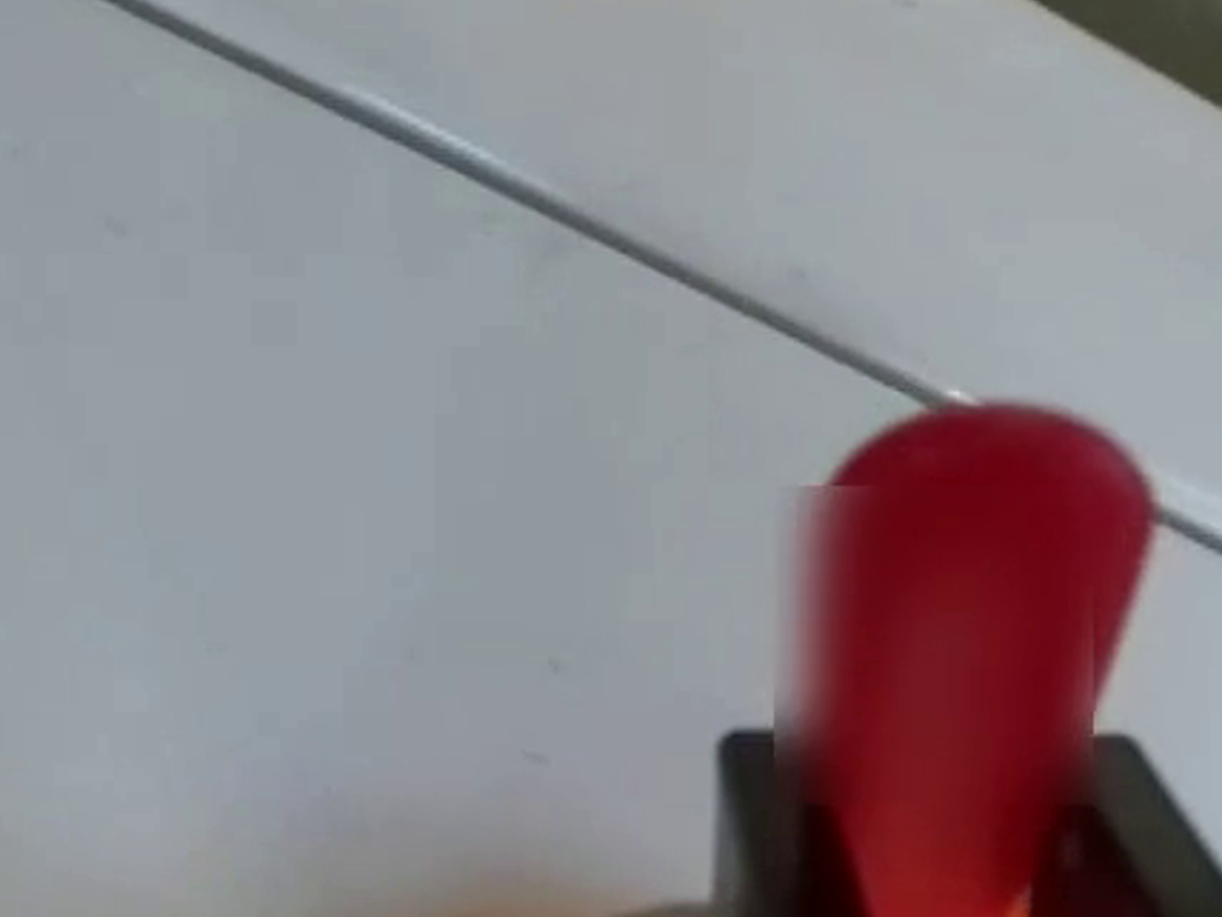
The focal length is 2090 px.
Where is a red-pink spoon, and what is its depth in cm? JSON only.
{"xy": [989, 518], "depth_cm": 15.2}
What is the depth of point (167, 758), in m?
0.26
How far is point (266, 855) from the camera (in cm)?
25.6
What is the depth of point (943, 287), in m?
0.34
